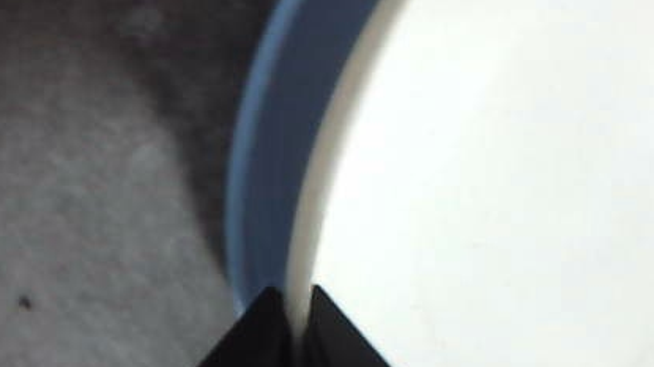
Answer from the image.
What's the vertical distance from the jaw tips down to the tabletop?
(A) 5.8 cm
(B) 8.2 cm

(A) 5.8 cm

